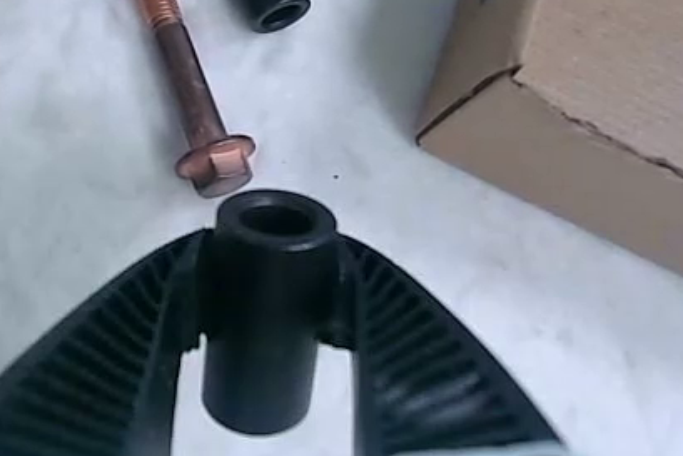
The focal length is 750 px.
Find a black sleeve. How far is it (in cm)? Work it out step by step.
Pixel: (266, 339)
Edges: (270, 190), (280, 434)
Apparent size = sqrt((280 - 270)**2 + (434 - 190)**2) = 244 px
Physical size ~ 4.2 cm
Distance = focal length * physical size / apparent size = 750 * 4.2 / 244 = 12.9 cm
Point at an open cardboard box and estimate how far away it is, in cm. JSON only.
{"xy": [505, 55], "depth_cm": 16.9}
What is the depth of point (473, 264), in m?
0.205
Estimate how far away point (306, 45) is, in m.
0.215
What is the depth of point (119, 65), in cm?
19.8
